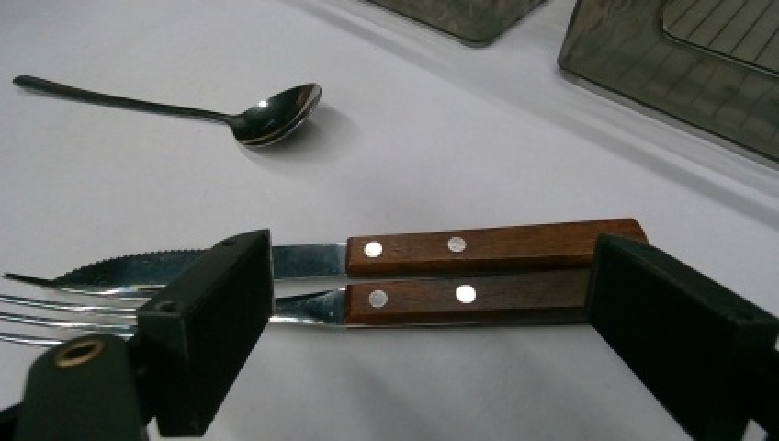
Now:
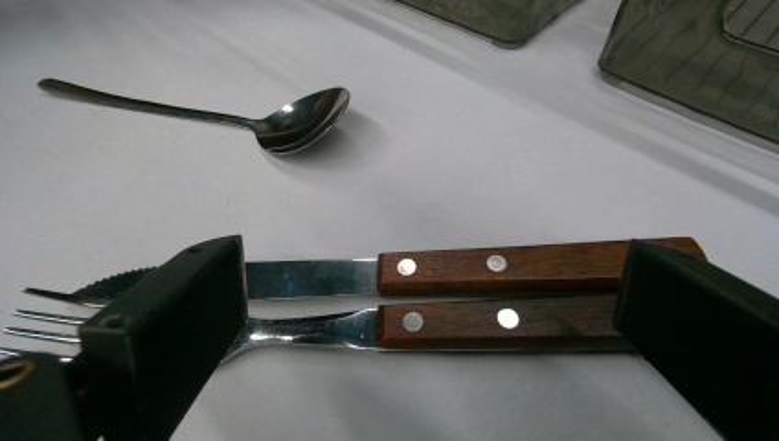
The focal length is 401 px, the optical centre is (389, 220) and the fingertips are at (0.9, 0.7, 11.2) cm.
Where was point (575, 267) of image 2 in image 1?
[529, 246]
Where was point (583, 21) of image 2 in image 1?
[545, 22]
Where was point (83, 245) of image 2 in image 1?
[62, 234]
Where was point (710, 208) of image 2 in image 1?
[653, 193]
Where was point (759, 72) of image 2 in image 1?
[701, 71]
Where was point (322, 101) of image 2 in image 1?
[296, 97]
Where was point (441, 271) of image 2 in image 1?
[405, 252]
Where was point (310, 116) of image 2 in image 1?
[284, 111]
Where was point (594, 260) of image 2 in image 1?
[546, 240]
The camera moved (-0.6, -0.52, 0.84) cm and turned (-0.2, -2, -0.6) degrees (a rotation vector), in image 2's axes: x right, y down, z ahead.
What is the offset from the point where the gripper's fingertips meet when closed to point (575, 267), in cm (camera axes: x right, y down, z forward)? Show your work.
Match in image 1: (529, 246)
Lens distortion: small
Corrected for the turn = (529, 246) rotated by (0.2, 2, 0.6) degrees = (545, 246)
Disparity in x = 545 − 575 = -30 px
Pixels from centre = 545 − 389 = 156 px
Depth = (focal length × move right − pixels from centre × move ahead) ÷ disparity = (401 × (-0.6) − 156 × 0.84) ÷ (-30) = (-240.6 − 131.04) ÷ (-30) = -371.64 ÷ (-30) = 12.4 cm
Right of the camera = (x − centre x) × depth ÷ focal length = (575 − 389) × 12.4 ÷ 401 = 5.8 cm
Down from the camera = (y − centre y) × depth ÷ focal length = (267 − 220) × 12.4 ÷ 401 = 1.5 cm
Offset = (right, down, depth) − fingertips = (5.8, 1.5, 12.4) − (0.9, 0.7, 11.2) = (4.9, 0.8, 1.2) cm
Between the fingers? maybe
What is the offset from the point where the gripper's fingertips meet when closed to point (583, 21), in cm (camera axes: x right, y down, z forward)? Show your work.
Match in image 1: (545, 22)
Lens distortion: small
Corrected for the turn = (545, 22) rotated by (0.2, 2, 0.6) degrees = (564, 19)
Disparity in x = 564 − 583 = -19 px
Pixels from centre = 564 − 389 = 175 px
Depth = (focal length × move right − pixels from centre × move ahead) ÷ disparity = (401 × (-0.6) − 175 × 0.84) ÷ (-19) = (-240.6 − 147) ÷ (-19) = -387.6 ÷ (-19) = 20.4 cm
Right of the camera ≈ 10.0 cm
Down from the camera ≈ -10.3 cm
Offset = (right, down, depth) − fingertips = (10.0, -10.3, 20.4) − (0.9, 0.7, 11.2) = (9.1, -11.0, 9.2) cm
Between the fingers? no
